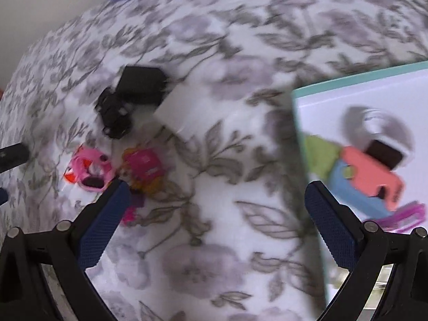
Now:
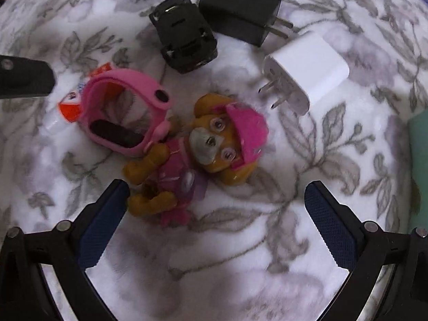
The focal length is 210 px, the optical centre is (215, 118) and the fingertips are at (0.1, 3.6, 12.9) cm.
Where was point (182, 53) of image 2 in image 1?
[113, 128]
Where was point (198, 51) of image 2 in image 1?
[119, 125]
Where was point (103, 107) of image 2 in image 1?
[86, 170]
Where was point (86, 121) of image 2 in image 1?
[79, 180]
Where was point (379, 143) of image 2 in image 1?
[258, 138]
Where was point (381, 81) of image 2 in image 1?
[258, 86]
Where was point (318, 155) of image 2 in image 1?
[204, 163]
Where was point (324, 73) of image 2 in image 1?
[186, 113]
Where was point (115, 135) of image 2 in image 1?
[95, 183]
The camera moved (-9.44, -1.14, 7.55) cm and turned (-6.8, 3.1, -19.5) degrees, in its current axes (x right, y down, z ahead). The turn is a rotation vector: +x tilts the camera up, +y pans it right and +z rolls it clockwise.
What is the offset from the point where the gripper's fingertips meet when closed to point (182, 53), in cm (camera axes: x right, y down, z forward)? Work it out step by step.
Match in image 1: (113, 128)
Lens distortion: too large to triangulate
Depth by eye ≈ 12.2 cm
Right of the camera ≈ -2.0 cm
Down from the camera ≈ -4.0 cm
Offset = (right, down, depth) - fingertips = (-2.0, -4.0, 12.2) - (0.1, 3.6, 12.9) = (-2.1, -7.6, -0.7) cm
Is that point where the fingertips would close? no
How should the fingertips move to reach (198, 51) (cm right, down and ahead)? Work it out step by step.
Match in image 1: (119, 125)
Lens distortion: too large to triangulate
Depth by eye ≈ 12.1 cm
Right of the camera ≈ -1.0 cm
Down from the camera ≈ -4.1 cm
Offset = (right, down, depth) - fingertips = (-1.0, -4.1, 12.1) - (0.1, 3.6, 12.9) = (-1.1, -7.7, -0.8) cm
Is that point where the fingertips would close? no
